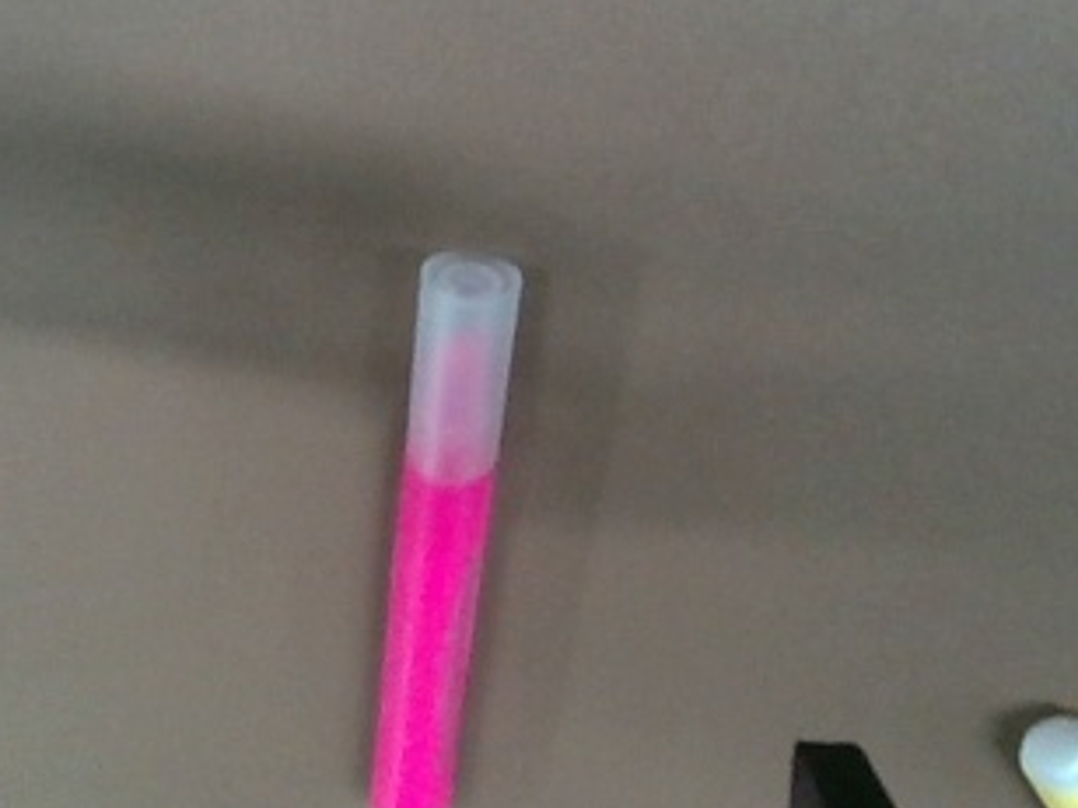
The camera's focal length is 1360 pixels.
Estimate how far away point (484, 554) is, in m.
0.243
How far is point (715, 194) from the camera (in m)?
0.201
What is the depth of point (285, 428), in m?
0.232
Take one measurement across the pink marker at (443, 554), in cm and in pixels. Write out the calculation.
Real size ≈ 1.5 cm
Edges: (393, 549), (480, 558)
Size in the image = sqrt((480 - 393)^2 + (558 - 549)^2) = 87 px
